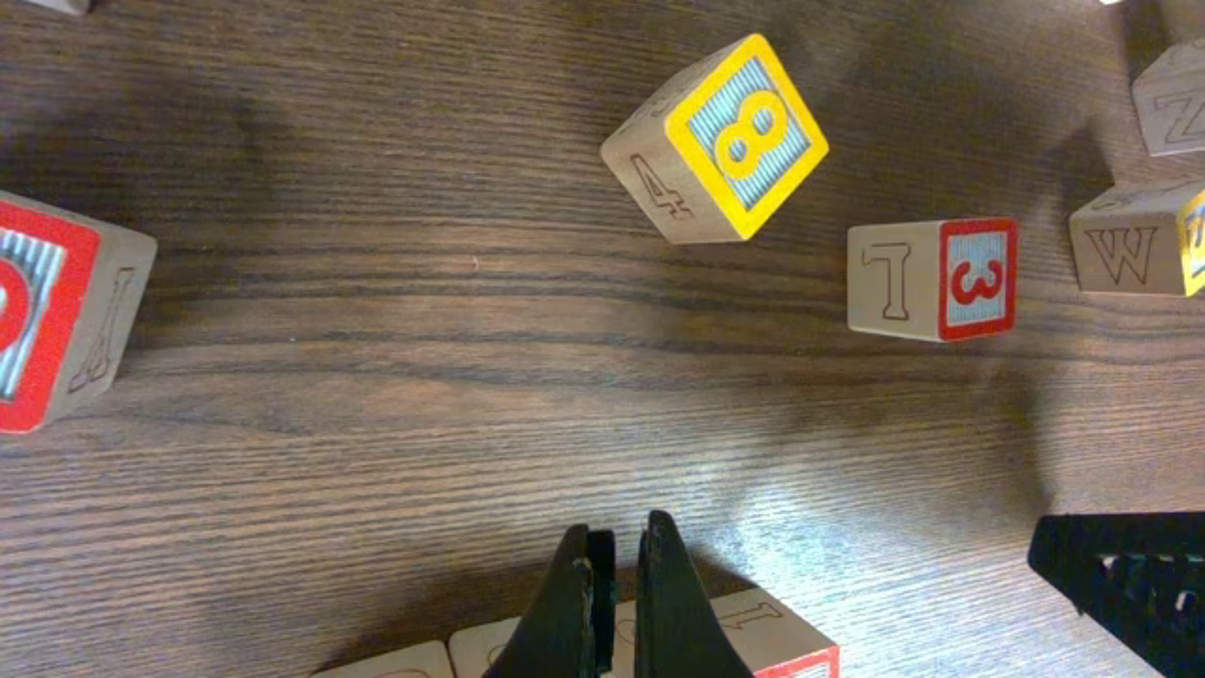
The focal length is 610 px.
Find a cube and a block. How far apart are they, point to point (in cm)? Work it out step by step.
Cube: pixel (931, 274), depth ≈ 15.2 cm
Block: pixel (712, 151), depth ≈ 12.1 cm
Difference in the image plane ≈ 6.4 cm
Depth difference = 15.2 − 12.1 = 3.1 cm
Total distance = √(difference in the image plane² + depth difference²) = √(6.4² + 3.1²) = 7.1 cm
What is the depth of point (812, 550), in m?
0.185
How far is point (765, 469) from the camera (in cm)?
17.4
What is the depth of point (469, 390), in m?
0.137
